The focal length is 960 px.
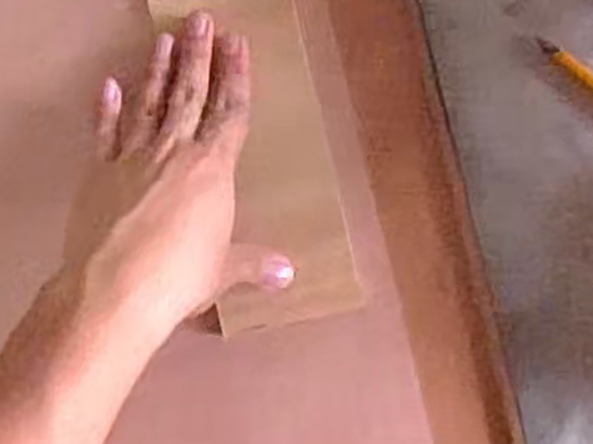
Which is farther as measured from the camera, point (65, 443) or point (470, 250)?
point (470, 250)

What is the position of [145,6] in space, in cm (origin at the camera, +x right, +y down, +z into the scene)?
(-8.2, -11.7, 51.2)

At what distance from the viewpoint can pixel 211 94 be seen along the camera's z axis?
487 millimetres

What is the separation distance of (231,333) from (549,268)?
178 millimetres

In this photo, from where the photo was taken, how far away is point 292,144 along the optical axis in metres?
0.51

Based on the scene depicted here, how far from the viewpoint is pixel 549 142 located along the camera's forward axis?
1.747ft

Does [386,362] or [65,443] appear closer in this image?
[65,443]

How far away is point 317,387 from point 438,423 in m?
0.07

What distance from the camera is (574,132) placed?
53.2 centimetres

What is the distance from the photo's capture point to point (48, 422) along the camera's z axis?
35.3cm

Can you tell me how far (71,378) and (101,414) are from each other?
0.064ft

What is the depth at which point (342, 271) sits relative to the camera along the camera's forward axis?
0.51 metres

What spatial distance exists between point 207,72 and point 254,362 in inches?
6.03

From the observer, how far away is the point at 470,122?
1.758 ft

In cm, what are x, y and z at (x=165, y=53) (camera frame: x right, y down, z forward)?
(-6.9, -8.9, 49.6)

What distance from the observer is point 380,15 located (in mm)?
512

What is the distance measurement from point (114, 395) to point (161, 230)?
7.4 centimetres

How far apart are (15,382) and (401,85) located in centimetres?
25.8

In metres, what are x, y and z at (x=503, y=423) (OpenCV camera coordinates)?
(0.106, 0.103, 0.504)

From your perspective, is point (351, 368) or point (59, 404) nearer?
point (59, 404)

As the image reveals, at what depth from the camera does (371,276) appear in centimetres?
50.7
